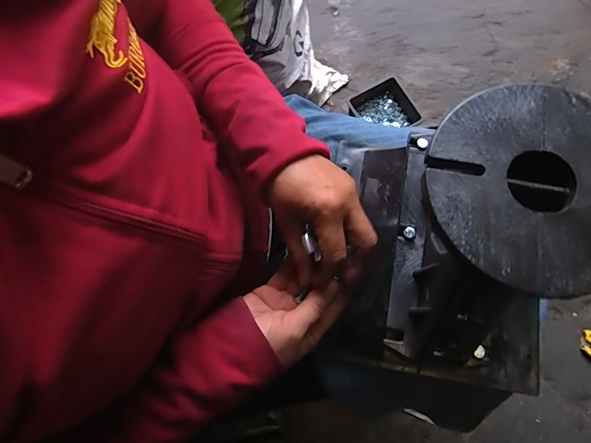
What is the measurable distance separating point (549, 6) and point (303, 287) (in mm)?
1164

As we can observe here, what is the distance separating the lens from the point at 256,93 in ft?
1.06

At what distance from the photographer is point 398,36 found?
101.3cm

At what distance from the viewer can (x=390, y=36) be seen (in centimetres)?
101.4

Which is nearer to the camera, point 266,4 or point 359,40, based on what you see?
point 266,4

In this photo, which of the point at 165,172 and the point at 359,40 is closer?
the point at 165,172

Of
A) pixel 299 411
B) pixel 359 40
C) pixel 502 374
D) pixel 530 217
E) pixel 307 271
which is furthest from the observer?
pixel 359 40

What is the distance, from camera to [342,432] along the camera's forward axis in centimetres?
72.7

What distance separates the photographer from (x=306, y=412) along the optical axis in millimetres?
693

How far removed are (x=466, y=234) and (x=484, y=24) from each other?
1.07 metres

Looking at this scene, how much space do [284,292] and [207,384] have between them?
0.10 meters

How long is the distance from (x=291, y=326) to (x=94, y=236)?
0.16 meters

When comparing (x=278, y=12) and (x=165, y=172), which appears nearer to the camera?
(x=165, y=172)

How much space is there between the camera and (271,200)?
30.6 cm

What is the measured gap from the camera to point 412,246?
12.88 inches

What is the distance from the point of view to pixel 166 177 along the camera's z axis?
23.6cm

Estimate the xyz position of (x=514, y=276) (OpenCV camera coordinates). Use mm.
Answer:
(107, 27, 177)

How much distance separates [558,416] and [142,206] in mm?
898

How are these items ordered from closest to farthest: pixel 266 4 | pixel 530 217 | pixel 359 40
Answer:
pixel 530 217, pixel 266 4, pixel 359 40

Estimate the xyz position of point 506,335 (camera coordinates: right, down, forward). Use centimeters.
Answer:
(21.1, 11.4, 36.3)

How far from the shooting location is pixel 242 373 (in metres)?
0.29

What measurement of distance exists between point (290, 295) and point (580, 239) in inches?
9.18

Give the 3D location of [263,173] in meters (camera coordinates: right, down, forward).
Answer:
(-0.025, -0.038, 0.301)
